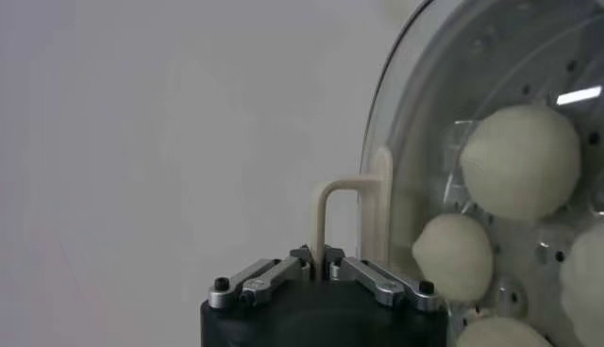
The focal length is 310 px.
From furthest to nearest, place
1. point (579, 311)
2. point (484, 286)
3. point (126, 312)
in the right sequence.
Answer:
point (126, 312) > point (484, 286) > point (579, 311)

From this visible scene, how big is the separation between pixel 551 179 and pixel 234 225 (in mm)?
440

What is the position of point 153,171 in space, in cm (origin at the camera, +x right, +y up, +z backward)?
(-25.5, 0.6, -52.5)

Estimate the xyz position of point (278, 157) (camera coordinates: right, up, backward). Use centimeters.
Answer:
(-4.2, 2.9, -53.0)

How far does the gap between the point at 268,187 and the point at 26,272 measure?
16.94 inches

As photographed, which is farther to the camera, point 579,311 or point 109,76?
point 109,76

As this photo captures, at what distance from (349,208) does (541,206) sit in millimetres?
354

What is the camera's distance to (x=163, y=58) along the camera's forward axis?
20.66 inches

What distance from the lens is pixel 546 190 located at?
184 millimetres

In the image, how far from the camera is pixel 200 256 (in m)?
0.520

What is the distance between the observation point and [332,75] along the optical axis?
533mm

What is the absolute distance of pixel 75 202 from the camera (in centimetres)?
52.1

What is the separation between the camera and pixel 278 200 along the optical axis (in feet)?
1.732

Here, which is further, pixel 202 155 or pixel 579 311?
pixel 202 155

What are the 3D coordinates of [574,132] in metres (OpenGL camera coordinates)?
(0.164, 0.026, -0.186)

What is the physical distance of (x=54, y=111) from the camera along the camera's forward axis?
0.523 meters

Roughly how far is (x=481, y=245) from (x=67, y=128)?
24.63 inches

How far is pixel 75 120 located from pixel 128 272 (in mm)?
274

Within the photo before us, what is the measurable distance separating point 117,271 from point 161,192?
0.494 feet

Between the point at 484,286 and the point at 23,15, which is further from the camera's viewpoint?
the point at 23,15

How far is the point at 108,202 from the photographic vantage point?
0.521 m

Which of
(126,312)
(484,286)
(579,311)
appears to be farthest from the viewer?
(126,312)

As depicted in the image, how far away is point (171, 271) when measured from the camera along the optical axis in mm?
518
